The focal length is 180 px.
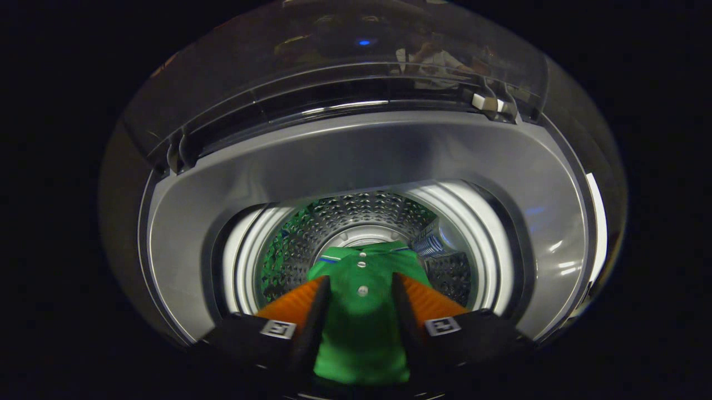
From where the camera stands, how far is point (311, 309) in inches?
3.33

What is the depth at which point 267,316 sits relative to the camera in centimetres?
6.8

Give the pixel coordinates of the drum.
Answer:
(312,233)

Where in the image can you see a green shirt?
[362, 328]

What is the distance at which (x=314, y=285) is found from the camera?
121 mm

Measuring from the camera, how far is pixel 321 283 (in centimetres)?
12.5

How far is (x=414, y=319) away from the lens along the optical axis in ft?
0.227

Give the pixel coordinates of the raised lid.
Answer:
(334, 61)
